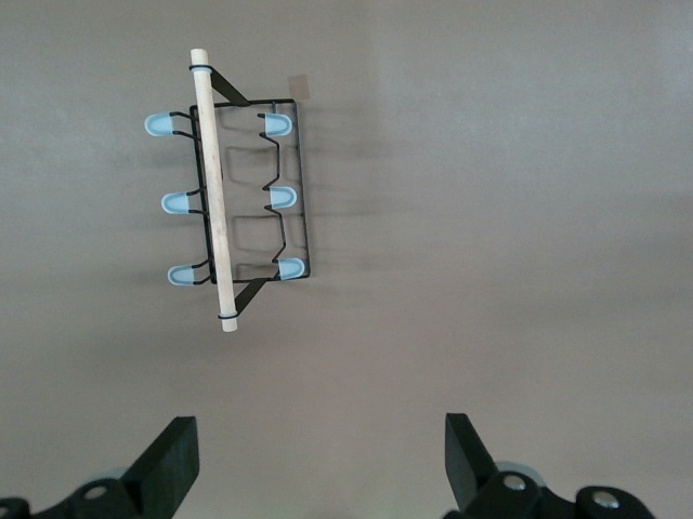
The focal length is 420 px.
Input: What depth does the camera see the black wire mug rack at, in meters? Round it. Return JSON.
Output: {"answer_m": 0.39}
